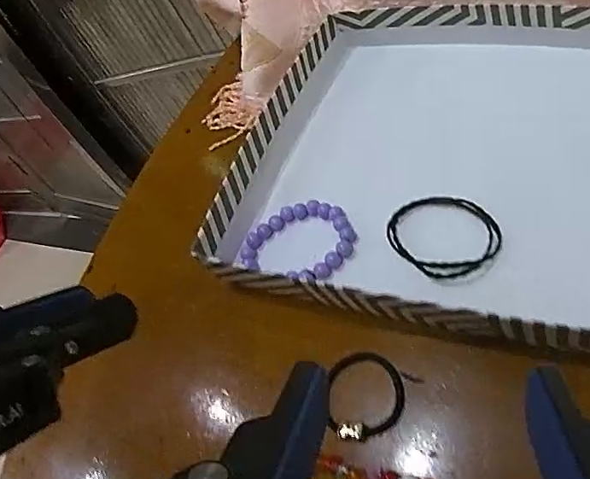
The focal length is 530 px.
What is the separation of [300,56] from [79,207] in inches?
70.98

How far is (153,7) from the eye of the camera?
972 millimetres

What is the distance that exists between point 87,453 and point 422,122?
1.050 feet

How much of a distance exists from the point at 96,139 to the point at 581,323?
1.431 metres

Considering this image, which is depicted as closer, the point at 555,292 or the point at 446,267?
the point at 555,292

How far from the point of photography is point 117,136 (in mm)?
1453

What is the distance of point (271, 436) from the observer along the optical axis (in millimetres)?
93

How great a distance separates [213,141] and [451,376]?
291 millimetres

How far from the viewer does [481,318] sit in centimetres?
21.5

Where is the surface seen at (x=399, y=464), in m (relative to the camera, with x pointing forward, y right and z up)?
(0.228, 0.045, -0.107)

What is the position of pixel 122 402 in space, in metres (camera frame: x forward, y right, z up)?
(0.328, -0.120, -0.106)

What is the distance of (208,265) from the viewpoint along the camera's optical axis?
1.029 feet

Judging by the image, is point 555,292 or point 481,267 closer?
point 555,292

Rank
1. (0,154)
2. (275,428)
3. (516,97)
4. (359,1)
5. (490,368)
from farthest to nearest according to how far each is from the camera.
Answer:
(0,154)
(359,1)
(516,97)
(490,368)
(275,428)

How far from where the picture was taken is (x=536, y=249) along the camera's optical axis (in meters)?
0.251

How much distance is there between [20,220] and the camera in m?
2.364

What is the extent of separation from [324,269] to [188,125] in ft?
0.809

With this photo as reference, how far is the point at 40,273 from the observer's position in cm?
203.5

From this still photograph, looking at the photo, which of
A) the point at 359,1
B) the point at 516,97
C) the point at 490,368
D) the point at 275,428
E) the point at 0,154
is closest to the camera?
the point at 275,428

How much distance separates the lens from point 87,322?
0.602 ft

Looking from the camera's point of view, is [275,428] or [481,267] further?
[481,267]

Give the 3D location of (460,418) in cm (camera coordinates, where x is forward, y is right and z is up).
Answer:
(22.7, 7.5, -8.5)

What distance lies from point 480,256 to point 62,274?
6.483 feet
